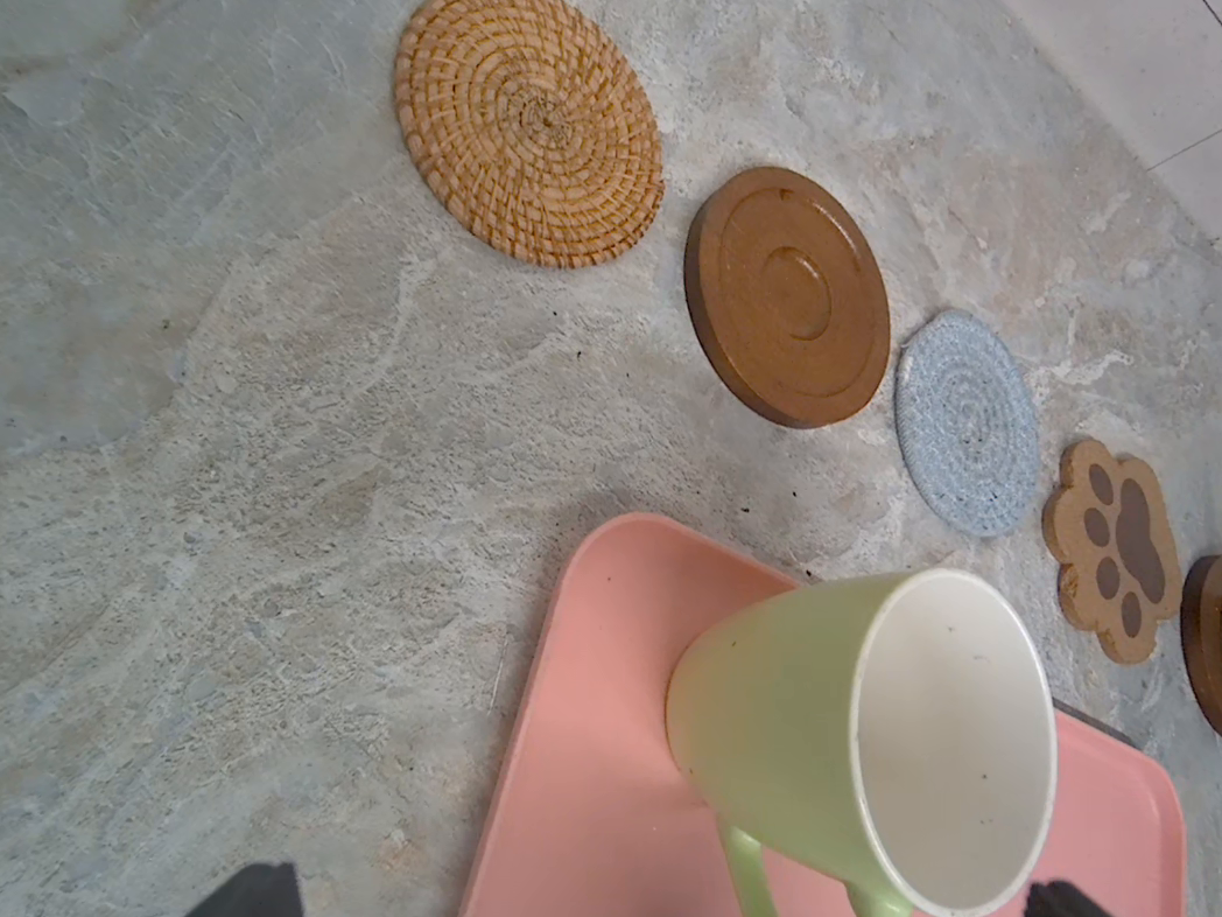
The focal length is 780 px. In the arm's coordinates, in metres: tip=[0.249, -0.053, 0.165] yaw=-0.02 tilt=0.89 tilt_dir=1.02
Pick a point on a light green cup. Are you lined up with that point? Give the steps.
Light green cup: pixel (843, 763)
Where the gripper would land if lowered vertically: (357, 782)
Gap right in the image: about 0.088 m
Gap up in the image: about 0.006 m
Image right, in the arm's axes = (cos(yaw), sin(yaw)) = (cos(-0.02), sin(-0.02)) = (1.000, -0.020)
Image up, in the arm's axes = (-sin(yaw), cos(yaw)) = (0.020, 1.000)
Move = gap right * image right + gap up * image up = 0.088 * (1.000, -0.020) + 0.006 * (0.020, 1.000) = (0.088, 0.004) m
Goal = tip + move = (0.249, -0.053) + (0.088, 0.004) = (0.337, -0.049) m
Length of the move = sqrt(0.088^2 + 0.004^2) = 0.088 m
Lined up (within 0.02 m)? 0.088 >= 0.02, so no
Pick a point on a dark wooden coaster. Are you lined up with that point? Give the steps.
Dark wooden coaster: pixel (781, 272)
Where the gripper would land if lowered vertically: (357, 782)
Gap right in the image: about 0.158 m
Gap up in the image: about 0.186 m
Image right, in the arm's axes = (cos(yaw), sin(yaw)) = (cos(-0.02), sin(-0.02)) = (1.000, -0.020)
Image up, in the arm's axes = (-sin(yaw), cos(yaw)) = (0.020, 1.000)
Move = gap right * image right + gap up * image up = 0.158 * (1.000, -0.020) + 0.186 * (0.020, 1.000) = (0.162, 0.183) m
Goal = tip + move = (0.249, -0.053) + (0.162, 0.183) = (0.411, 0.130) m
Length of the move = sqrt(0.162^2 + 0.183^2) = 0.244 m
Lined up (within 0.02 m)? 0.244 >= 0.02, so no
